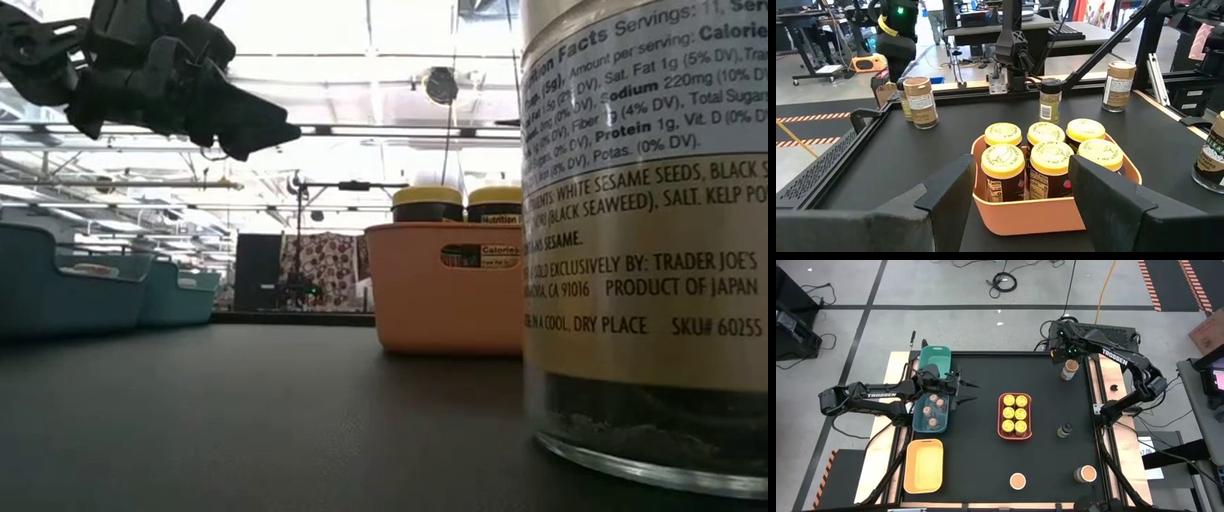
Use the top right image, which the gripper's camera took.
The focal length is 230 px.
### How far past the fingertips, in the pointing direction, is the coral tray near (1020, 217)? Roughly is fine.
roughly 11 cm

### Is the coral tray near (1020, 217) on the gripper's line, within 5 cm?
no

